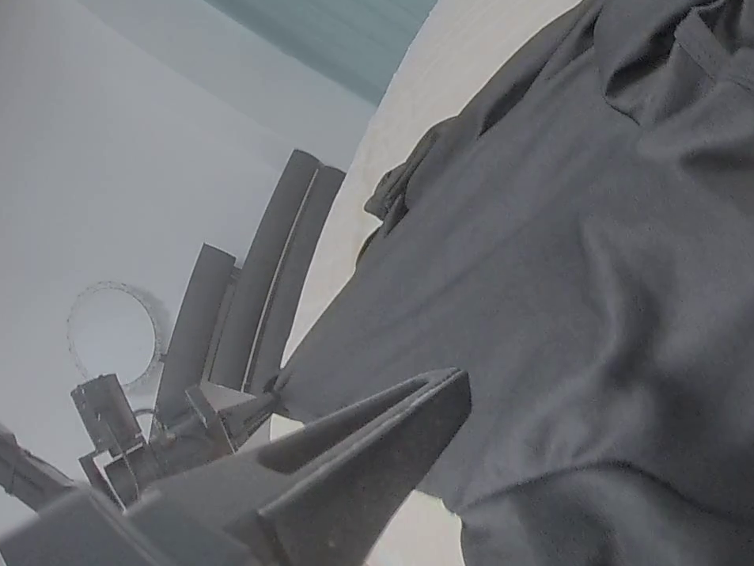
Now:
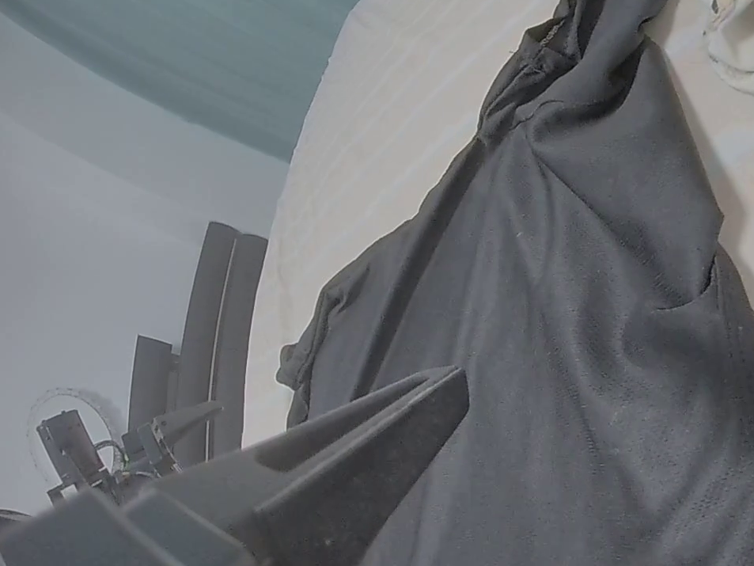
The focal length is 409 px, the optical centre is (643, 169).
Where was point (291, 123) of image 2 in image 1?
[389, 68]
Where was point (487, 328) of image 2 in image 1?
[646, 160]
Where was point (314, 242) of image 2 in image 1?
[410, 139]
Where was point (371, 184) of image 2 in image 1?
[489, 72]
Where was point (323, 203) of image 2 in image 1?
[426, 104]
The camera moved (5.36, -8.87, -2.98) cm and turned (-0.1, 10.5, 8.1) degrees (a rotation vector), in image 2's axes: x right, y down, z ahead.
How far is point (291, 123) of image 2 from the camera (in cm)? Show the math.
In image 1: (389, 68)
Lens distortion: too large to triangulate
Depth by eye ~ 175.1 cm
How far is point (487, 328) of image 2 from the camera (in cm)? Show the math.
In image 1: (646, 160)
Lens distortion: too large to triangulate
Depth by eye ~ 20.8 cm
